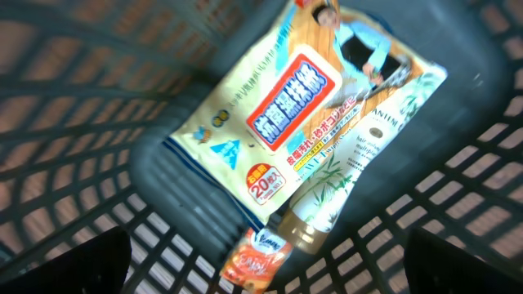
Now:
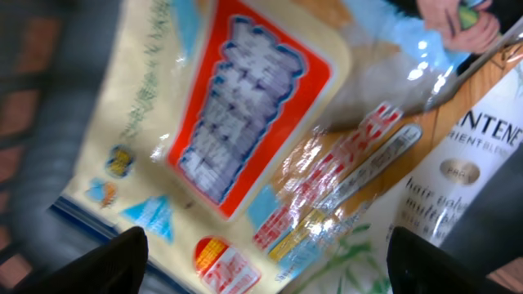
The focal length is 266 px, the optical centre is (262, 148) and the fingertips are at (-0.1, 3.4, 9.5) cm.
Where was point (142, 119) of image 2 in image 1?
[240, 99]
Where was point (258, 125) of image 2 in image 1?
[301, 104]
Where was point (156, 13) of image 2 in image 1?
[267, 54]
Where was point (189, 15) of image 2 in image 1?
[283, 57]
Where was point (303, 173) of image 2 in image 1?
[318, 125]
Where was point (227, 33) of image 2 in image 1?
[298, 67]
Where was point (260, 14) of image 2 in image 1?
[313, 62]
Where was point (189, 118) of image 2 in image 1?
[266, 100]
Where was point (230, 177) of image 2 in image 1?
[280, 129]
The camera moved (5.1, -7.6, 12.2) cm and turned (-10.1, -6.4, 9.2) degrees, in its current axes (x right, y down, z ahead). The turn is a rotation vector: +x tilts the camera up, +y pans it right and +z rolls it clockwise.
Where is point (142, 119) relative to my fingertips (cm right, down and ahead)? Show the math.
Same point in image 1: (240, 99)
Lens distortion: small
With the camera's turn undone = (240, 99) rotated by (10.1, 6.4, -9.2) degrees = (258, 51)
Parallax in x = 258 - 142 = 116 px
Pixels from centre = 258 - 262 = -4 px
Depth = (focal length × move right - pixels from centre × move ahead) / parallax = (266 × 5.1 - (-4) × 12.2) / 116 = (1356.6 - (-48.8)) / 116 = 1405.4 / 116 = 12.1 cm
Right of the camera = (x - centre x) × depth / focal length = (142 - 262) × 12.1 / 266 = -5.5 cm
Down from the camera = (y - centre y) × depth / focal length = (119 - 148) × 12.1 / 266 = -1.3 cm
Offset = (right, down, depth) - fingertips = (-5.5, -1.3, 12.1) - (-0.1, 3.4, 9.5) = (-5.4, -4.7, 2.6) cm
Would closing now pinch that exact spot? no
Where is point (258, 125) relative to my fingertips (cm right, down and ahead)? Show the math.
Same point in image 1: (301, 104)
Lens distortion: small
With the camera's turn undone = (301, 104) rotated by (10.1, 6.4, -9.2) degrees = (323, 44)
Parallax in y = 44 - 125 = -81 px
Pixels from centre = 44 - 148 = -104 px
Depth = (focal length × move down - pixels from centre × move ahead) / parallax = (266 × (-7.6) - (-104) × 12.2) / (-81) = (-2021.6 - (-1268.8)) / (-81) = -752.8 / (-81) = 9.3 cm
Right of the camera = (x - centre x) × depth / focal length = (258 - 262) × 9.3 / 266 = -0.1 cm
Down from the camera = (y - centre y) × depth / focal length = (125 - 148) × 9.3 / 266 = -0.8 cm
Offset = (right, down, depth) - fingertips = (-0.1, -0.8, 9.3) - (-0.1, 3.4, 9.5) = (0.0, -4.2, -0.2) cm
Would closing now pinch that exact spot? no
